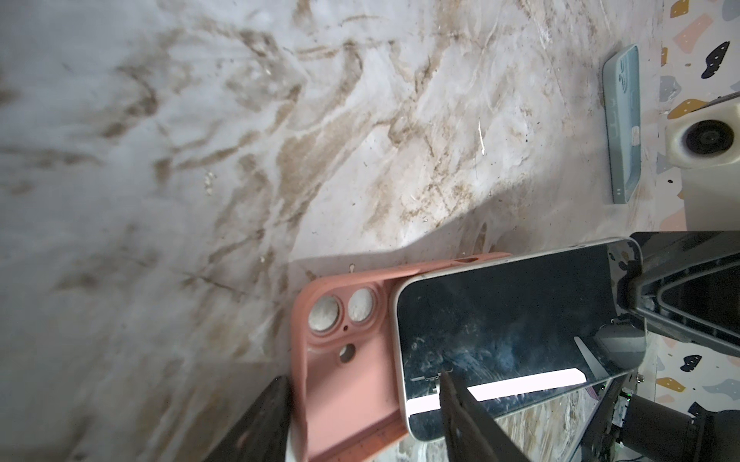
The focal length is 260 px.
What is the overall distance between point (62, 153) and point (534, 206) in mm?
244

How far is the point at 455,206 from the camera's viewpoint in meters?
0.146

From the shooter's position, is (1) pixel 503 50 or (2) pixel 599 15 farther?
(2) pixel 599 15

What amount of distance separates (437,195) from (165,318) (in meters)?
0.123

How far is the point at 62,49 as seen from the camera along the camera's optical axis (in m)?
0.062

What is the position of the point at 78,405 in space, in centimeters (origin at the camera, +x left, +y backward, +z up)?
(7.4, -6.7, -3.9)

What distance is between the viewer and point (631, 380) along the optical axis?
14.54 inches

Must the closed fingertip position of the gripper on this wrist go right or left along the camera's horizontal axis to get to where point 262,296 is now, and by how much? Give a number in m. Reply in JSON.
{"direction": "left", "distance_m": 0.035}

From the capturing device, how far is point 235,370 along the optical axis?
88mm

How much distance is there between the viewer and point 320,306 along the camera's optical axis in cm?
10.1

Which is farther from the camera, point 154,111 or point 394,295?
point 394,295

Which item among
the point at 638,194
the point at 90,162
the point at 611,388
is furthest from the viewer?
the point at 638,194

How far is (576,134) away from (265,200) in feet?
0.908

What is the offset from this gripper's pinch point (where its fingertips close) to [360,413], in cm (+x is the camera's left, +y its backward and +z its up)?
(0.1, -1.9, -1.9)

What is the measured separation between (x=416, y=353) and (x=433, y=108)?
0.110 meters

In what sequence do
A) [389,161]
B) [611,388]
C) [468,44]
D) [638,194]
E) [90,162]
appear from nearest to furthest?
[90,162], [389,161], [468,44], [611,388], [638,194]

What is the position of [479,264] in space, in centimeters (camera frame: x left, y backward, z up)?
(-5.3, -12.1, -0.9)

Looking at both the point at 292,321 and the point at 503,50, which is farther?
the point at 503,50

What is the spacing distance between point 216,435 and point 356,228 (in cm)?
8.3

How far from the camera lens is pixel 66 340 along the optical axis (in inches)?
2.57

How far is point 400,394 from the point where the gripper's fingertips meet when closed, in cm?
2.6

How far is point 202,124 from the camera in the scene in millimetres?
78

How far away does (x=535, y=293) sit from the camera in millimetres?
130

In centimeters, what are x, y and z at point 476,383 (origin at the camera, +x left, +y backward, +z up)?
(-5.2, -12.1, -6.1)

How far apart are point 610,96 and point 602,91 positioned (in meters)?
0.010

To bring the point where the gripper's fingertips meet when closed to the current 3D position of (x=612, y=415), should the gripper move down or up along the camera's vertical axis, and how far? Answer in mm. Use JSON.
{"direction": "down", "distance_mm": 152}

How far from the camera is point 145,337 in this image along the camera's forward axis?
0.074 m
